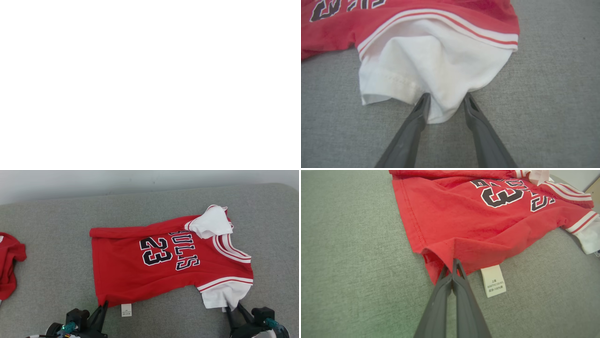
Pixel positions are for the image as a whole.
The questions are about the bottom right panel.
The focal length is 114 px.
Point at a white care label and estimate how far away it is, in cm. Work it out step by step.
Pixel: (493, 281)
Edge pixels: (490, 266), (497, 295)
Size in the image = sqrt((497 - 490)**2 + (295 - 266)**2) = 30 px
Physical size ~ 3.1 cm
Depth = focal length * physical size / size in the image = 114 * 3.1 / 30 = 11.8 cm
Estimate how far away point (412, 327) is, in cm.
9.5
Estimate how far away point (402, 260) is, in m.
0.121
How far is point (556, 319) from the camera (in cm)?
12.0
